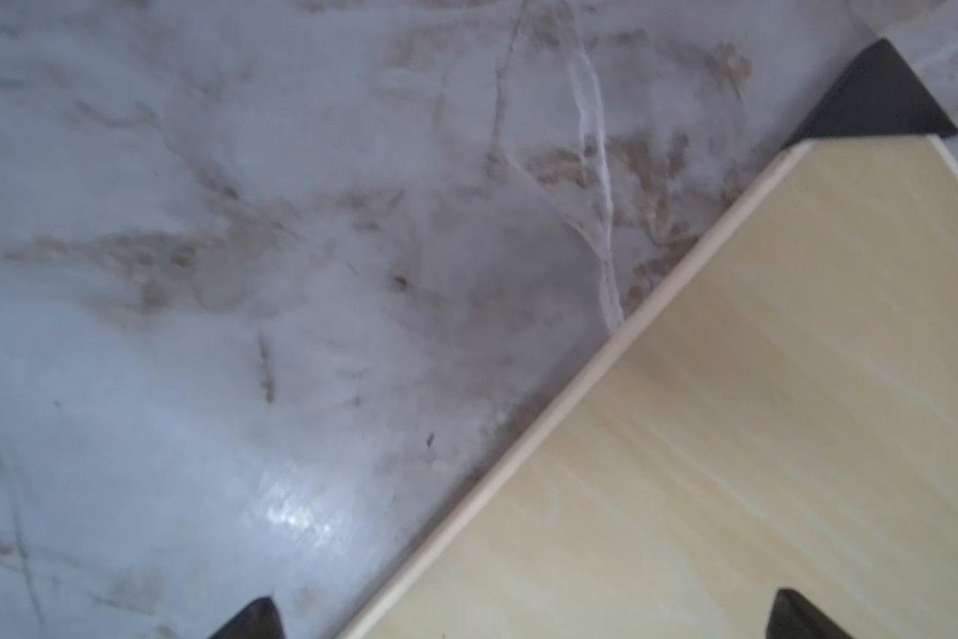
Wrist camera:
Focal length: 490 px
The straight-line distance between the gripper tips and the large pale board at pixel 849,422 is 4.5 inches.
